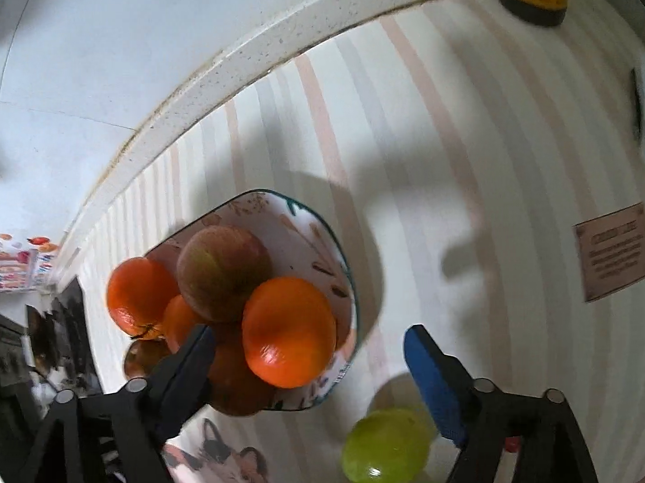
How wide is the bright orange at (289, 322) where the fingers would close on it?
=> 4.8 centimeters.
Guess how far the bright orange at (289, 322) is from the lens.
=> 12.9 centimeters.
